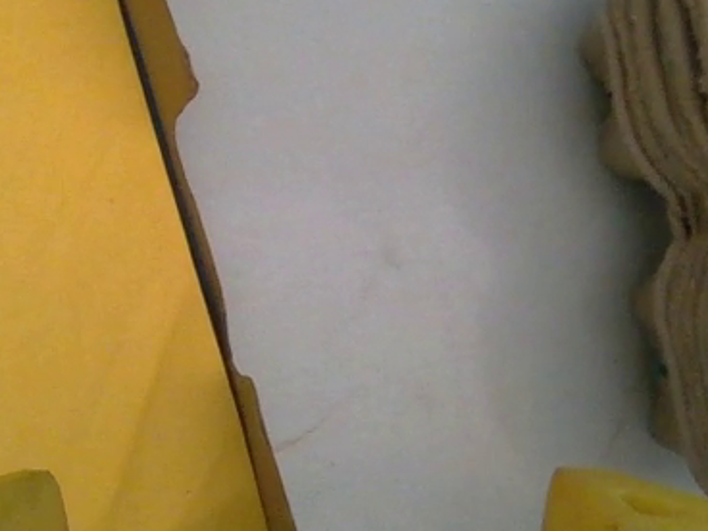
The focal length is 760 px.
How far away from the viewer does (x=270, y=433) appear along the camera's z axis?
25.6cm

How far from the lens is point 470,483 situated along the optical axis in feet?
0.922

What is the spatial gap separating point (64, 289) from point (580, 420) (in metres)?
0.198

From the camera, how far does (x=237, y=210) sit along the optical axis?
260 millimetres

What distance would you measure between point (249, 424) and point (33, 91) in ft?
0.391

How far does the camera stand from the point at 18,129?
0.714 feet

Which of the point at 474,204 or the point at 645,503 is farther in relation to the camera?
the point at 474,204

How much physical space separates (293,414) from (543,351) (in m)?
0.102

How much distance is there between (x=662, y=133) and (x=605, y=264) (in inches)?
2.78

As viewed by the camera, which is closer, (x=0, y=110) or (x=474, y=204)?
(x=0, y=110)

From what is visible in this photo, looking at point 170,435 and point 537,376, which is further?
point 537,376

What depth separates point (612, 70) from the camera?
0.272 m

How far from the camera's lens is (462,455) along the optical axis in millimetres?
281

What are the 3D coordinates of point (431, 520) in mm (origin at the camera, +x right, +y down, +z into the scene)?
(27, 90, 274)

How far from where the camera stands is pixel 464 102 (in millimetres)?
298

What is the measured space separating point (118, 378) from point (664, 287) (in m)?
0.185

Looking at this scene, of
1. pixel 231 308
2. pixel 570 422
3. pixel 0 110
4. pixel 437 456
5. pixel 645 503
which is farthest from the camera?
pixel 570 422

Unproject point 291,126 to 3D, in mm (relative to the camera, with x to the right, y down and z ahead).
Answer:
(-23, -50, 271)

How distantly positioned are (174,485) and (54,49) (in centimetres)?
13.7

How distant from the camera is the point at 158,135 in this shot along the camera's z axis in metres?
0.236

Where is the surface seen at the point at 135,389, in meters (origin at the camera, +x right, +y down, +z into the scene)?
(-0.065, 0.037, 0.222)

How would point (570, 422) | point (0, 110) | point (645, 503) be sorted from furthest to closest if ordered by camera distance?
point (570, 422), point (0, 110), point (645, 503)

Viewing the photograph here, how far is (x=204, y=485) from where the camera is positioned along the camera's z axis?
224mm
